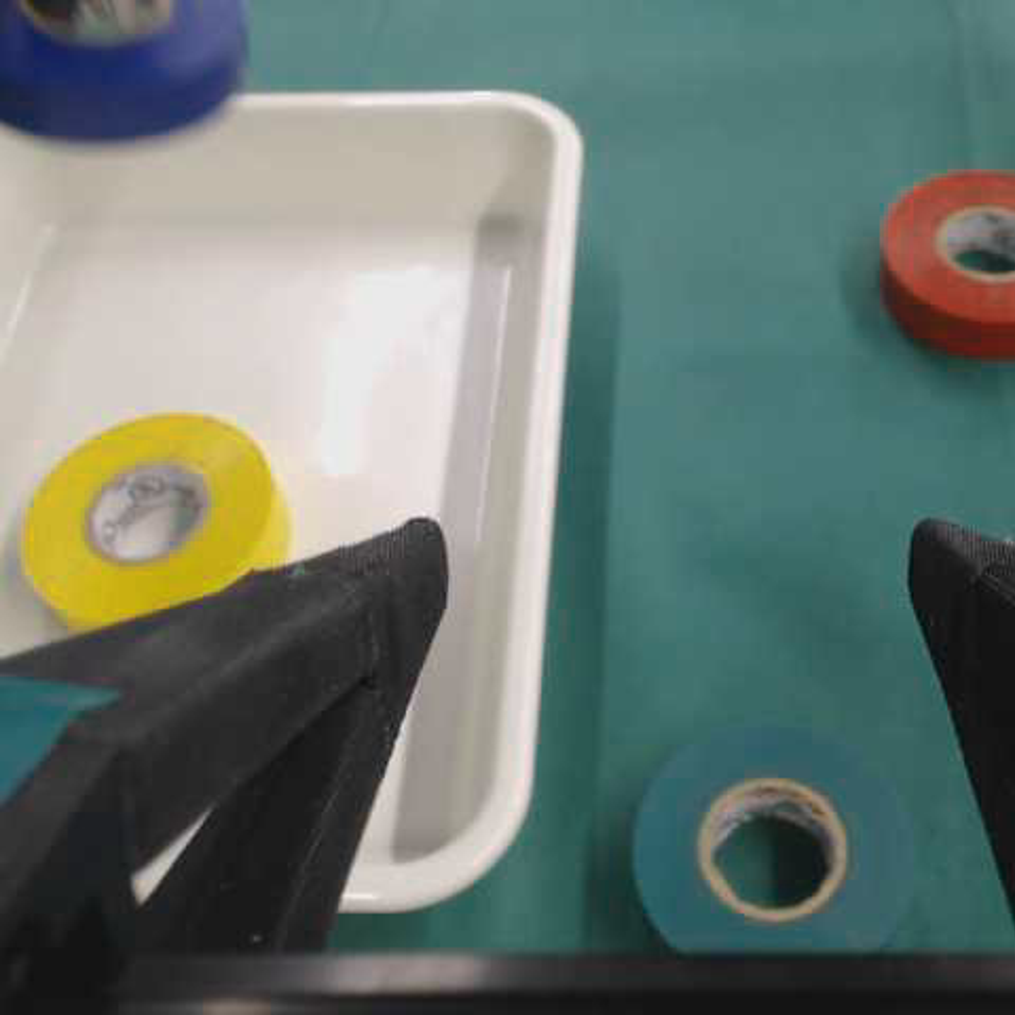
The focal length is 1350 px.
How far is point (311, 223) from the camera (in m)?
0.51
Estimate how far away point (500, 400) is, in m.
0.45
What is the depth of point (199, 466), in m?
0.41
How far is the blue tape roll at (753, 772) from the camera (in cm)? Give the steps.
Real span ≈ 7.0 cm
Opposite edges: (635, 840), (910, 840)
Apparent span = 910 − 635 = 275 px
Depth = focal length × real span / apparent span = 1350 × 7.0 / 275 = 34.4 cm
